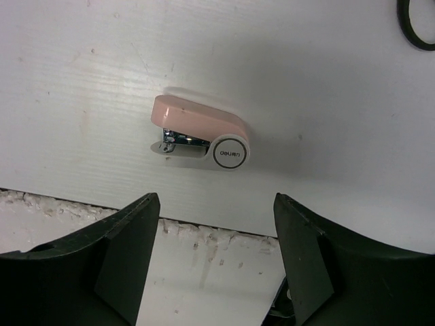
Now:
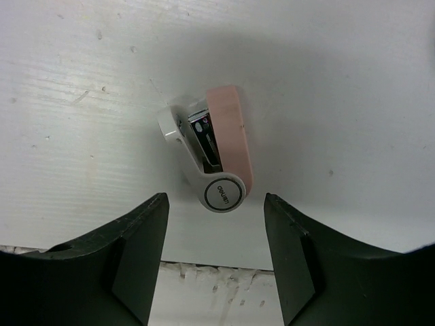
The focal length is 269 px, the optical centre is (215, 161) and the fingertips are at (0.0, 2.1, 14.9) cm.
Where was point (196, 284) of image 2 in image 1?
[178, 240]
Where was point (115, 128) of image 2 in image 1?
[103, 86]
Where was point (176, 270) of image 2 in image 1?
[160, 225]
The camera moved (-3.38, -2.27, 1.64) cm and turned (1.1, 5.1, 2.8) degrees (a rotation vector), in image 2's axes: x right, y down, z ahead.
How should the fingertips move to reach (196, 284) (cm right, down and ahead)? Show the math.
Same point in image 1: (178, 240)
Lens distortion: small
Corrected for the turn = (178, 240) rotated by (-1.1, -5.1, -2.8) degrees = (157, 249)
Shift in x = 157 - 196 = -39 px
Pixels from centre = 157 - 215 = -58 px
Depth = (focal length · move right - pixels from centre · move ahead) / shift = (269 · (-3.38) - (-58) · 1.64) / (-39) = (-909.22 - (-95.12)) / (-39) = -814.1 / (-39) = 20.9 cm
Right of the camera = (x - centre x) · depth / focal length = (196 - 215) · 20.9 / 269 = -1.5 cm
Down from the camera = (y - centre y) · depth / focal length = (284 - 161) · 20.9 / 269 = 9.6 cm
Offset = (right, down, depth) - fingertips = (-1.5, 9.6, 20.9) - (0.0, 2.1, 14.9) = (-1.5, 7.5, 6.0) cm
Between the fingers? no
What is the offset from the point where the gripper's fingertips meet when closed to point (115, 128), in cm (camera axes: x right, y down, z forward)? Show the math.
Same point in image 1: (103, 86)
Lens distortion: small
Corrected for the turn = (103, 86) rotated by (-1.1, -5.1, -2.8) degrees = (71, 95)
Shift in x = 71 - 115 = -44 px
Pixels from centre = 71 - 215 = -144 px
Depth = (focal length · move right - pixels from centre · move ahead) / shift = (269 · (-3.38) - (-144) · 1.64) / (-44) = (-909.22 - (-236.16)) / (-44) = -673.06 / (-44) = 15.3 cm
Right of the camera = (x - centre x) · depth / focal length = (115 - 215) · 15.3 / 269 = -5.7 cm
Down from the camera = (y - centre y) · depth / focal length = (128 - 161) · 15.3 / 269 = -1.9 cm
Offset = (right, down, depth) - fingertips = (-5.7, -1.9, 15.3) - (0.0, 2.1, 14.9) = (-5.7, -4.0, 0.4) cm
Between the fingers? no
